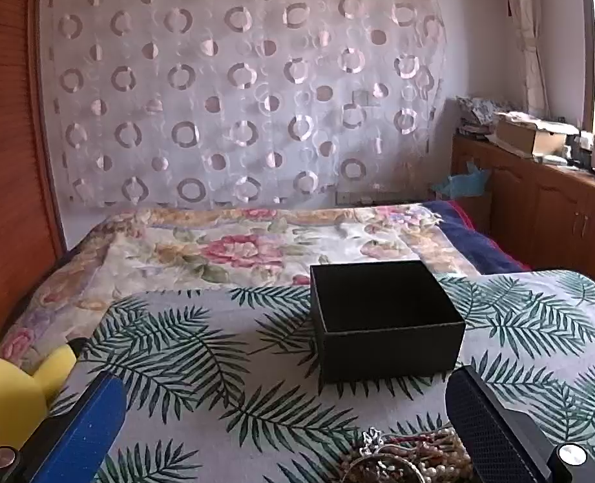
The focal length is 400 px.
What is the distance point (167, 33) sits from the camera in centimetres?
184.2

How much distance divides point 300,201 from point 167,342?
6.428ft

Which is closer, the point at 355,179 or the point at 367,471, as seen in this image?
the point at 367,471

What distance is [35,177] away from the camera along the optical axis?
1093mm

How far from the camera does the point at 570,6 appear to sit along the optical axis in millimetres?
1473

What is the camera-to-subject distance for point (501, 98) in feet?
7.21

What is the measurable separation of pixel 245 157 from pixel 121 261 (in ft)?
3.94

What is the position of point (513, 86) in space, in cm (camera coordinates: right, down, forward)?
(130.4, -94.4, 201.3)

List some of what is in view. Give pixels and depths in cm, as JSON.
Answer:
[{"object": "floral blanket", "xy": [260, 240], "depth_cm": 135.2}, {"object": "leaf-print cloth", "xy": [208, 440], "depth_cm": 27.6}]

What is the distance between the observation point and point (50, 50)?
173.4 cm

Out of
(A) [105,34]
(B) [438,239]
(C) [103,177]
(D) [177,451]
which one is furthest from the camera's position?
(C) [103,177]

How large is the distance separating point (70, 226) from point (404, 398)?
234.0cm

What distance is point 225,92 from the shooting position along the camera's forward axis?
2016mm

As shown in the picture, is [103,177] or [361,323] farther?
[103,177]

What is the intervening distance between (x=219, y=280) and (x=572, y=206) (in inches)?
56.28

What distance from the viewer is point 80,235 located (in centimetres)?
215.9

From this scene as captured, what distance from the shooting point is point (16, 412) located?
0.44 meters

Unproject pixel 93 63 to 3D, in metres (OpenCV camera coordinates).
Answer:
(-1.108, -0.993, 1.820)
